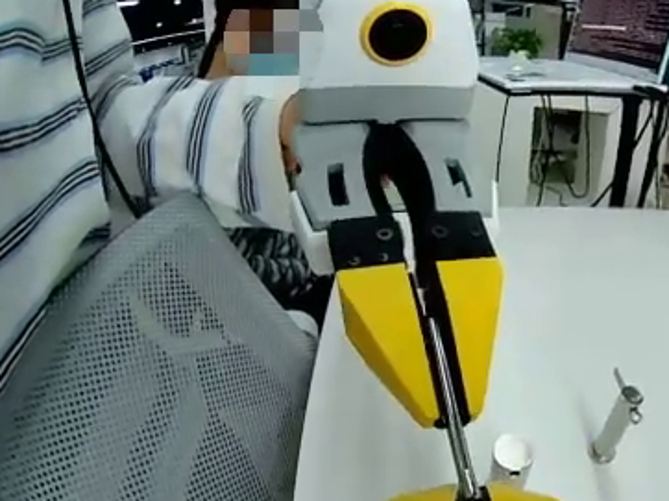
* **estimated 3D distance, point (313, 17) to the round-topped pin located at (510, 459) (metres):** 0.207
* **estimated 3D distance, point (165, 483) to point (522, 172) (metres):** 1.927
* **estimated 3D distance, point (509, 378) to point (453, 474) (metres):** 0.087
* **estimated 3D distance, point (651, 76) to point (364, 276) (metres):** 0.570
